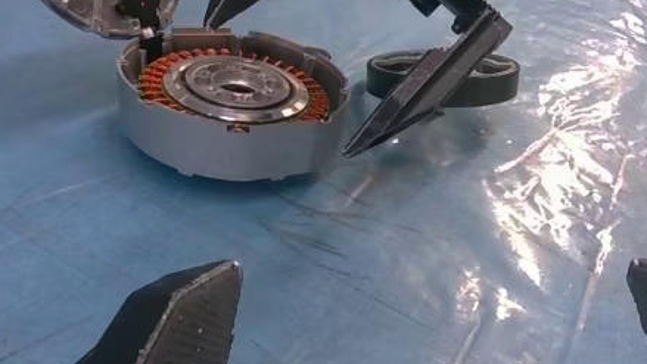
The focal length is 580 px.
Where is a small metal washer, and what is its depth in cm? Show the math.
Pixel: (235, 89)
Opposite edges: (167, 89), (307, 89)
Apparent size = 307 - 167 = 140 px
Real size ~ 5.8 cm
Distance from the camera = focal length * real size / apparent size = 580 * 5.8 / 140 = 24.0 cm
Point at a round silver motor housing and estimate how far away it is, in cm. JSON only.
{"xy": [202, 146], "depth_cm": 21.0}
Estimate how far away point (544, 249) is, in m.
0.250
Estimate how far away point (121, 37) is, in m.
0.227
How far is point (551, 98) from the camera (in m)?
0.385
